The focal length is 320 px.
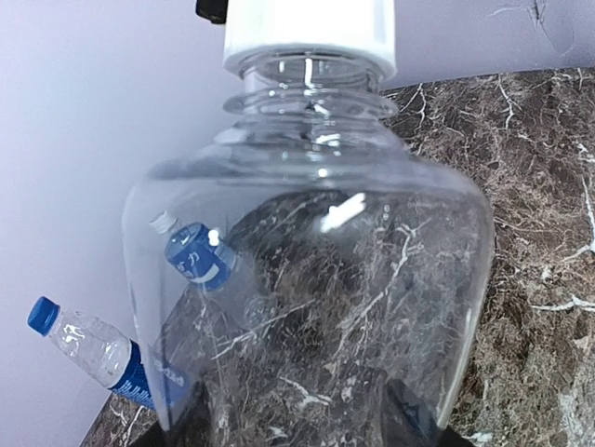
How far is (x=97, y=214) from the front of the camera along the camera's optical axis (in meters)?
0.47

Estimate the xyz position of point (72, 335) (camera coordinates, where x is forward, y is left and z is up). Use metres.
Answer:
(0.213, 0.182, -0.093)

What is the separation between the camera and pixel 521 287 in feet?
0.80

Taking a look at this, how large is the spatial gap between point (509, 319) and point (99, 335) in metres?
0.37

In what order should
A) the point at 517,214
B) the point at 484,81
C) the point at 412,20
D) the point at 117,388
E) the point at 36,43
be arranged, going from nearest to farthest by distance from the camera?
the point at 117,388, the point at 517,214, the point at 36,43, the point at 484,81, the point at 412,20

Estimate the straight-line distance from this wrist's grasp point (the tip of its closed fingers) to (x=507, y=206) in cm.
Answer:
33.8

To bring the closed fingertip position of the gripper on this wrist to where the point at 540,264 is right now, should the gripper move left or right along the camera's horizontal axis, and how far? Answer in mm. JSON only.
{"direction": "right", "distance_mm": 243}

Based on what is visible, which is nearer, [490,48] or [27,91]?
[27,91]

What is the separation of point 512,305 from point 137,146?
59.0 centimetres

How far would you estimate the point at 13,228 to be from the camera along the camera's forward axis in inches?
14.22

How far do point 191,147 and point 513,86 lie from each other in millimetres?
621

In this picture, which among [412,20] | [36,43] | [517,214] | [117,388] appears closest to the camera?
[117,388]

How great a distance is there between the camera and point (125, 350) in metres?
0.25

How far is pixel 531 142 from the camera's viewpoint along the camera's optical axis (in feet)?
1.13

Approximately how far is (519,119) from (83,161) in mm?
694

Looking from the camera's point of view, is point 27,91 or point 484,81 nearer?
point 27,91

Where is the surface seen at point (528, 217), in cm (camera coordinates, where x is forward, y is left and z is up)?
(28.4, -26.3, 0.7)

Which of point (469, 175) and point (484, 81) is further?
point (484, 81)

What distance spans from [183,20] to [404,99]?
493 mm

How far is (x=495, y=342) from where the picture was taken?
228 mm

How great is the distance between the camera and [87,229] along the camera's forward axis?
45.5 cm

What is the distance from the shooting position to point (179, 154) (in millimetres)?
577

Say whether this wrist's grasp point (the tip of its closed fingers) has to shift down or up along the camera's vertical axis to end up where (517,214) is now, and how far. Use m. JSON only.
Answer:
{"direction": "up", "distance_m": 0.065}

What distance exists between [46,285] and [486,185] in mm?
653

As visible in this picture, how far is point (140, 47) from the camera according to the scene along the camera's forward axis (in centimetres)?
49.6

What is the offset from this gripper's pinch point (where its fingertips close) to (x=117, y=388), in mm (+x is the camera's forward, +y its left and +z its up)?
(142, 159, -95)

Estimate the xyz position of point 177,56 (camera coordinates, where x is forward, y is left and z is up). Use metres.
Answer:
(0.555, 0.227, 0.336)
